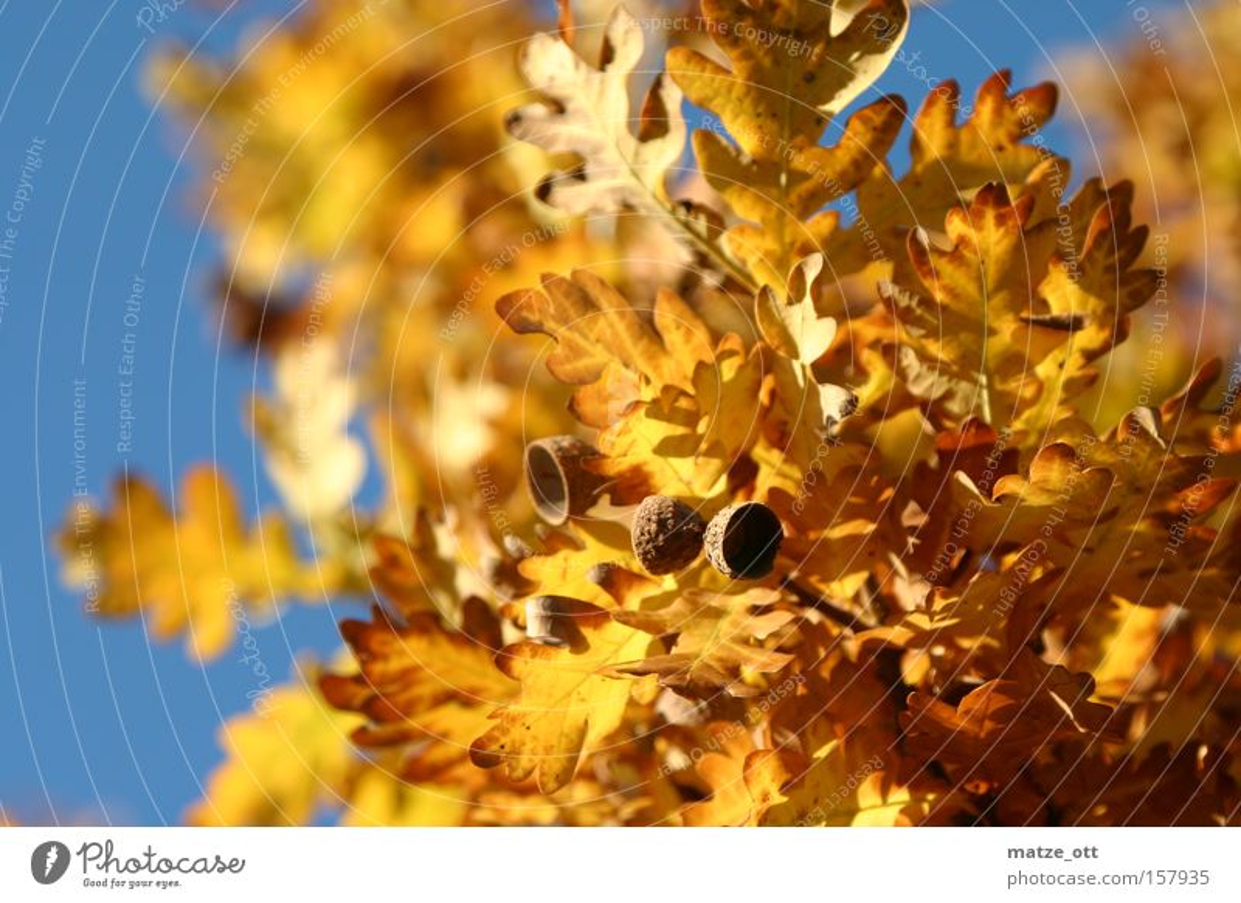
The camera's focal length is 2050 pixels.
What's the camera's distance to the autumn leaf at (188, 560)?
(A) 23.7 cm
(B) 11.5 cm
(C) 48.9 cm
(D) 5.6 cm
C
